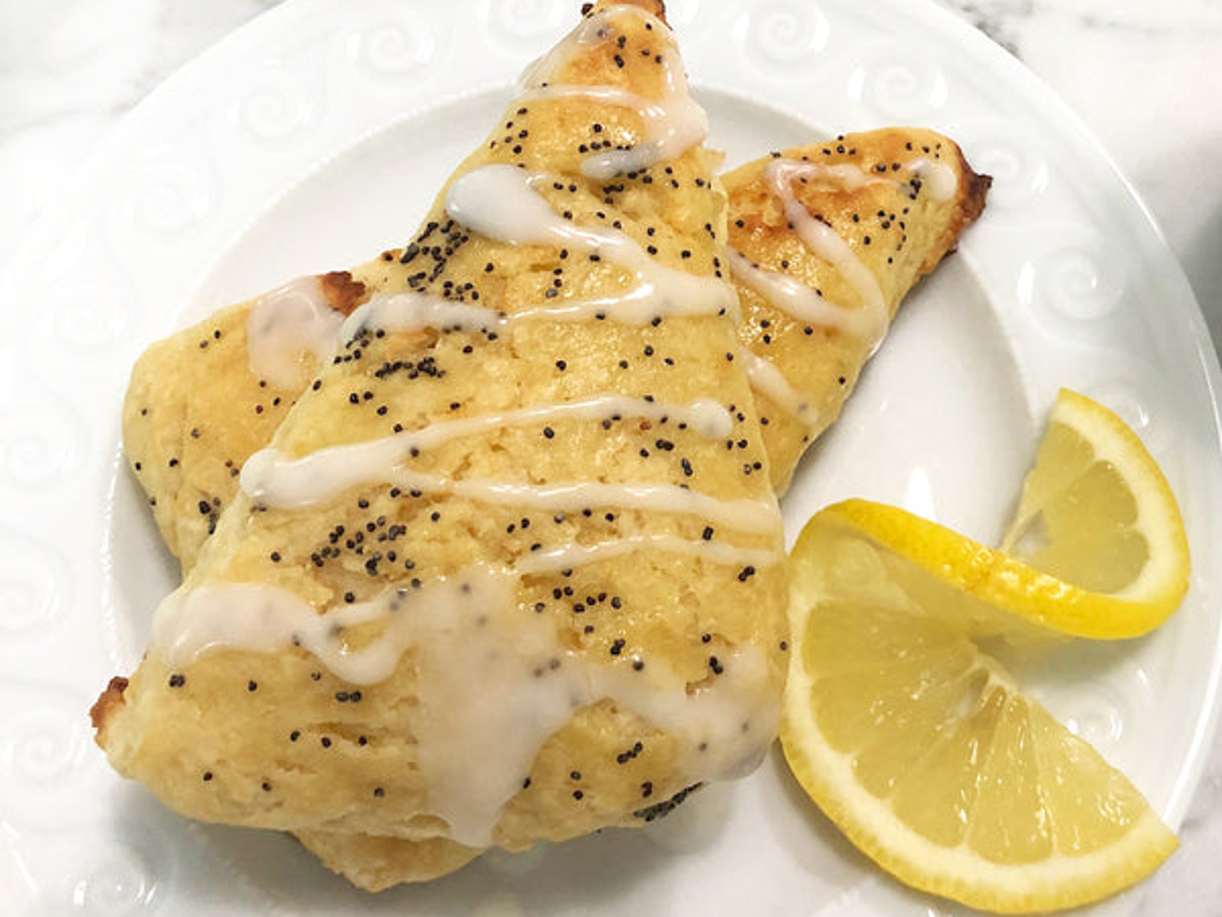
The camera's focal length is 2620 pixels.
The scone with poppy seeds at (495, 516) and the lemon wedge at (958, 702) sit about 0.073m from each other.
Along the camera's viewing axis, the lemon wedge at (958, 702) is 0.369m out.
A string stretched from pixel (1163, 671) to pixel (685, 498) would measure 0.075m.
